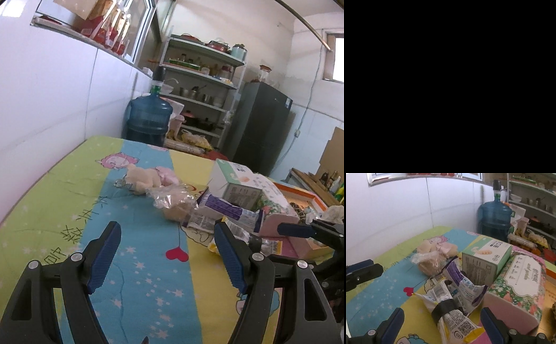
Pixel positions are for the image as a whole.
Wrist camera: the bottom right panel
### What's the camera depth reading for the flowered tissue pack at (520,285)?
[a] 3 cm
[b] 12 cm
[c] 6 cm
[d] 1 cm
b

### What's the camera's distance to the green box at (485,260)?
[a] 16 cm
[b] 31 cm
a

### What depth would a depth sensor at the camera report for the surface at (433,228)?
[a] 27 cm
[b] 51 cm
b

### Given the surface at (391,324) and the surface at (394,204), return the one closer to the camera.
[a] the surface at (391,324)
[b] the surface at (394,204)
a

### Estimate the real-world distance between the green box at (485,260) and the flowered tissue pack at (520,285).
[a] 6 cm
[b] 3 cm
a

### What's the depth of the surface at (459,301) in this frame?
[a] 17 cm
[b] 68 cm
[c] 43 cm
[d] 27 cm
a

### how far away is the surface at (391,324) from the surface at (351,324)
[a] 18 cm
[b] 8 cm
a

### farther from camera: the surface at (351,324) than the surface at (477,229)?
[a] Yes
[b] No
b

